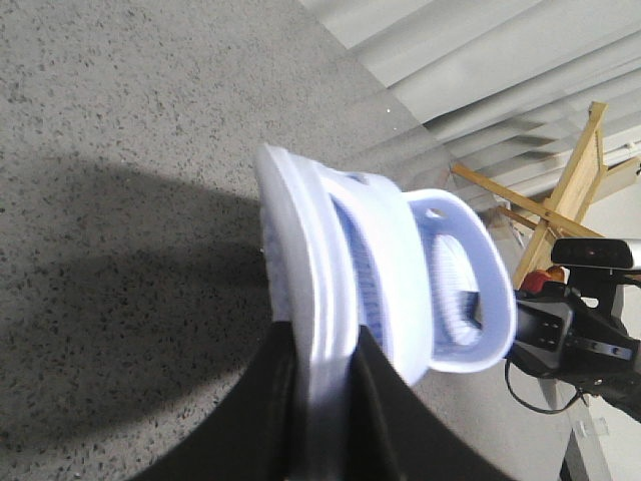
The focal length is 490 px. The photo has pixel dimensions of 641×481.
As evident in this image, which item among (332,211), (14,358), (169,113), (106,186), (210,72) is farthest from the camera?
(210,72)

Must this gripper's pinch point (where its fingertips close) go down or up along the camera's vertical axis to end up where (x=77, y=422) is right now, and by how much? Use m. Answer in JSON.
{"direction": "down", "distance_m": 0.037}

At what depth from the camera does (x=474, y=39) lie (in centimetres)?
65.8

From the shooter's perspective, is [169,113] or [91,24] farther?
[169,113]

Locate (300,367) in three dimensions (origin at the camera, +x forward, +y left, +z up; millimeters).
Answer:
(95, 4, -28)

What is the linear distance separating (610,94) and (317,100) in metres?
0.704

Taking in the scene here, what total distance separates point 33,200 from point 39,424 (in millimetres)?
78

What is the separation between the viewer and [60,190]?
0.643ft

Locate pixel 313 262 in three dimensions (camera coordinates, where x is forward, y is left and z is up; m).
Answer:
(0.102, 0.001, -0.009)

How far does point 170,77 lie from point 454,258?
18.9 cm

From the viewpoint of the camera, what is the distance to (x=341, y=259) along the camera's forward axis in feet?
0.351

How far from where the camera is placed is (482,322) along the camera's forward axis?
0.857 feet

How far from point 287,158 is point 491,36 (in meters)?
0.659

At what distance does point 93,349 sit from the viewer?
18.7 cm

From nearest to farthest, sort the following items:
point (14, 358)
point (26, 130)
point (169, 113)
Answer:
1. point (14, 358)
2. point (26, 130)
3. point (169, 113)

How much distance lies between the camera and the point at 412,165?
0.698 metres

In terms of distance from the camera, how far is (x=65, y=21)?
225mm

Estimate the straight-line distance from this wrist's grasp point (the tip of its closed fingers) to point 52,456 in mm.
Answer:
108

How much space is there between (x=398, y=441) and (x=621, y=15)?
2.562ft

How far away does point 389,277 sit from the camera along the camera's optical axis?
15.5cm

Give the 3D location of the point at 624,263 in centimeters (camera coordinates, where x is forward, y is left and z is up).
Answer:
(38.2, -23.3, -3.2)

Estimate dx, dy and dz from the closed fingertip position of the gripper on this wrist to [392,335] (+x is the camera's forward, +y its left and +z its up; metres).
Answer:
(0.035, -0.022, -0.002)

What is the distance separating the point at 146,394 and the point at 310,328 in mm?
133

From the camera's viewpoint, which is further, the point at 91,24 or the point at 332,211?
the point at 91,24

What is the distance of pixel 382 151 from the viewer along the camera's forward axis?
590 mm

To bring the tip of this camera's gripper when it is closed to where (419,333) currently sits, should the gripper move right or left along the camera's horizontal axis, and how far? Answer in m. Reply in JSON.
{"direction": "right", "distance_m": 0.033}

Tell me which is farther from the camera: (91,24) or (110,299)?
(91,24)
